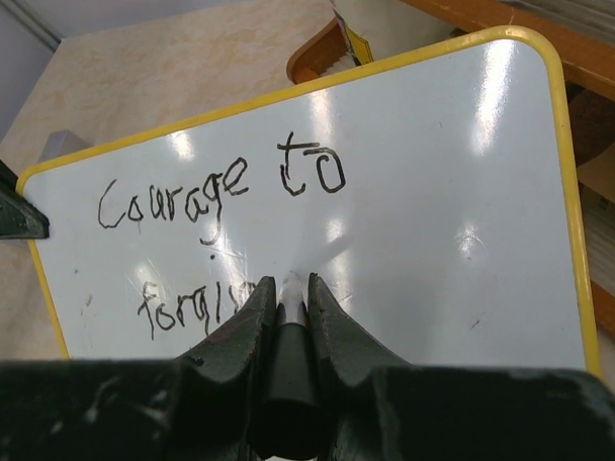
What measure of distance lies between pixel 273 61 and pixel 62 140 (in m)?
0.310

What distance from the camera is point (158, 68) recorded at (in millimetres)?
610

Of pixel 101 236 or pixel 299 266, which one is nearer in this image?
pixel 299 266

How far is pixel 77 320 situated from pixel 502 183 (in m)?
0.299

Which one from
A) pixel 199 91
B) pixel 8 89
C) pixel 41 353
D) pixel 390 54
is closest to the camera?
pixel 390 54

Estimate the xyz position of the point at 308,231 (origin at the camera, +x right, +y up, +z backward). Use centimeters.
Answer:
(0.0, 0.0, -22.5)

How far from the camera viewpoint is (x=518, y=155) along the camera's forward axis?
0.185 meters

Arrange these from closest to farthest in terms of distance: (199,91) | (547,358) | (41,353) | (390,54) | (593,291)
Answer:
(547,358)
(593,291)
(390,54)
(41,353)
(199,91)

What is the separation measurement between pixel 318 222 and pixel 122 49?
0.638 m

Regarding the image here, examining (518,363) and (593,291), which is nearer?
(518,363)

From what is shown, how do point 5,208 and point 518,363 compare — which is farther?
point 5,208

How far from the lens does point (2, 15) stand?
0.725 meters

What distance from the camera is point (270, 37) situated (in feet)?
1.772

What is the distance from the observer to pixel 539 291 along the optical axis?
0.192 meters

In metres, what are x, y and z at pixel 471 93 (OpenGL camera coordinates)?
(0.078, 0.065, -0.187)

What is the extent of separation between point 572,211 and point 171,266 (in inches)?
8.95

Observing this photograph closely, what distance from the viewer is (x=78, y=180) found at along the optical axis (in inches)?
10.68

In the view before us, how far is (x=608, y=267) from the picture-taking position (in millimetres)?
282

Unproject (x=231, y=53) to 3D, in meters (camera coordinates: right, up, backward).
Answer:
(-0.108, 0.251, -0.557)

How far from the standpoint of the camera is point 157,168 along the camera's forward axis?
0.250 meters

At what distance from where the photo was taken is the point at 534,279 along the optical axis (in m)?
0.192

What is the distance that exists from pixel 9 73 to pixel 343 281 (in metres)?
0.846

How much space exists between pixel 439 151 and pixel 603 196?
11.6 centimetres
